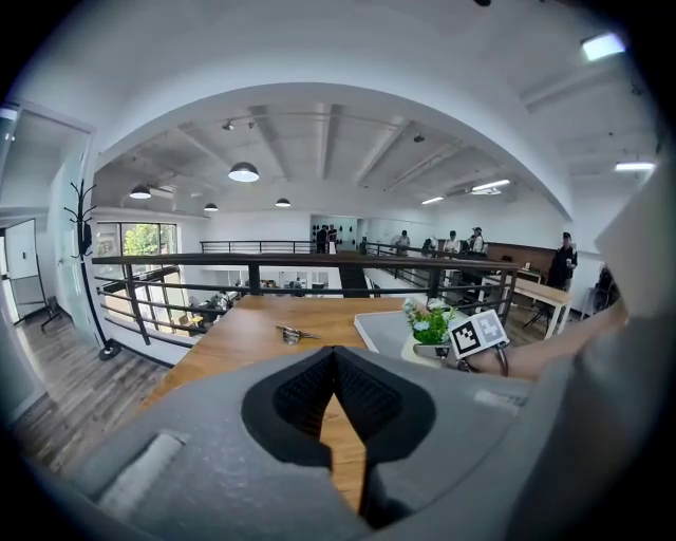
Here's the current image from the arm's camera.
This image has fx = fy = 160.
- What distance is the point at (249, 236) from the camera at, in m? Leave out the unit.
= 6.57
- Is it the railing @ (264, 260) or the point at (371, 161) that's farther from the camera? Don't guess: give "NOT_FOUND" if it isn't shown.
= point at (371, 161)
